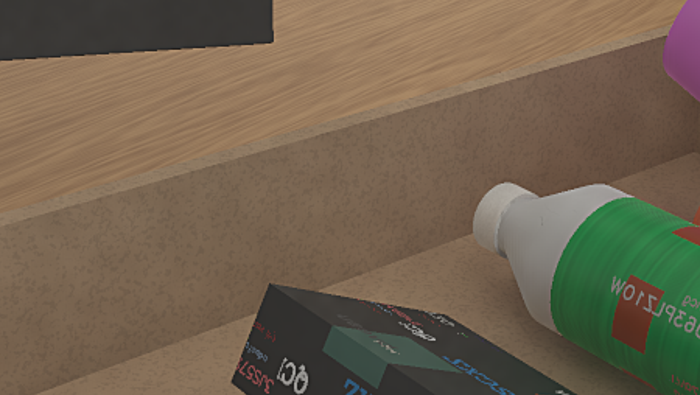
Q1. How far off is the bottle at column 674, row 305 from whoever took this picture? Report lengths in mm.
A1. That's 491 millimetres.

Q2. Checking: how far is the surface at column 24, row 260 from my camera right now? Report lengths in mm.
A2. It's roughly 505 millimetres from the lens.

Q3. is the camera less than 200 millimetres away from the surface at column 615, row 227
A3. No.

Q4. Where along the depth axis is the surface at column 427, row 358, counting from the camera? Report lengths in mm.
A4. Somewhere near 439 millimetres.

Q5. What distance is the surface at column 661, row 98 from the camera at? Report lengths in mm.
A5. 704 millimetres, roughly.

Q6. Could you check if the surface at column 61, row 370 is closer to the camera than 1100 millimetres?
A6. Yes.

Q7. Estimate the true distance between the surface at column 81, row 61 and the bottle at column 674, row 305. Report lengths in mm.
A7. The distance is about 481 millimetres.

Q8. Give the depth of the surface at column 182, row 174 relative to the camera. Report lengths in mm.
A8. That's 535 millimetres.

